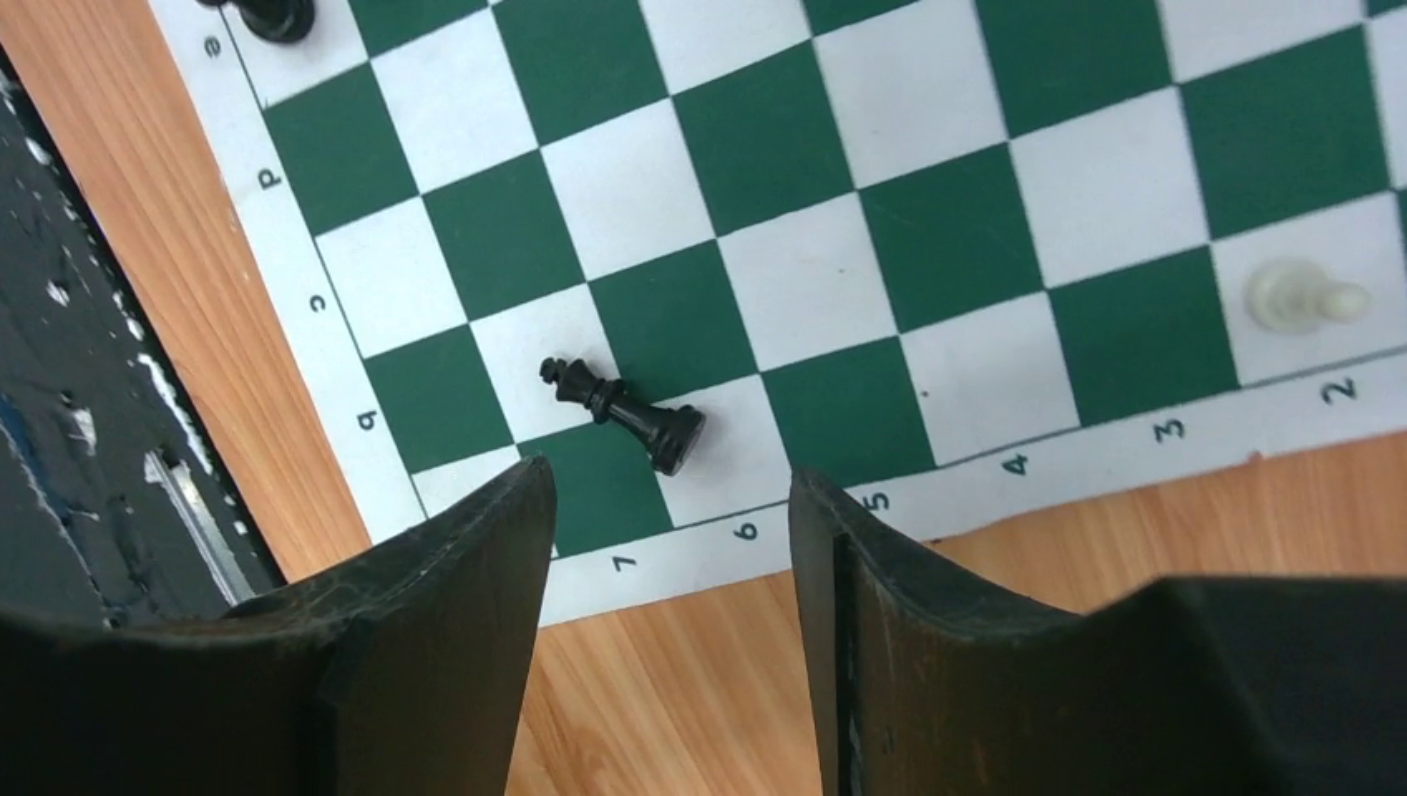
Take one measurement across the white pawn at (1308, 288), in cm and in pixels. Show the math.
Physical size ≈ 1.6 cm
Endpoints: (1308, 261), (1308, 332)
Size in the image = 332 - 261 = 71 px
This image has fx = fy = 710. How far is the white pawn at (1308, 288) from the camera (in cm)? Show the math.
Depth = focal length · physical size / size in the image = 710 · 1.6 / 71 = 16.0 cm
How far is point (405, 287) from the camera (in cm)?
20.2
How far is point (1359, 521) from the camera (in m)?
0.174
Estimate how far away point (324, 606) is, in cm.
7.7
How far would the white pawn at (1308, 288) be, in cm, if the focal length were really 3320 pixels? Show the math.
Depth = focal length · physical size / size in the image = 3320 · 1.6 / 71 = 74.8 cm
